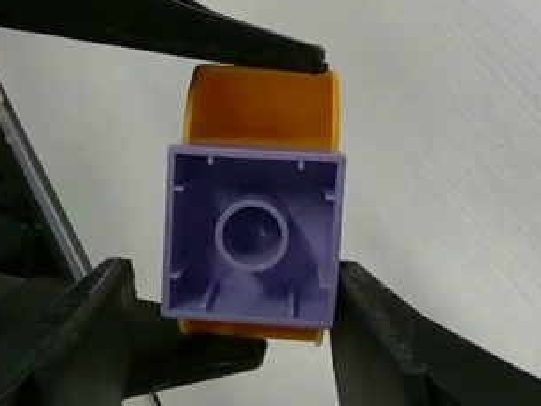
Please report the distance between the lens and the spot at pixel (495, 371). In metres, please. 0.087
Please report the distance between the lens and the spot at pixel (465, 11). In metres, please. 0.336
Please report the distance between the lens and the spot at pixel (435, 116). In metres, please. 0.341
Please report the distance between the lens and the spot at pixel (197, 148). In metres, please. 0.125
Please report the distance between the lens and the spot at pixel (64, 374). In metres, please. 0.093
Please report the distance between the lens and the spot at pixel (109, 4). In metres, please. 0.122
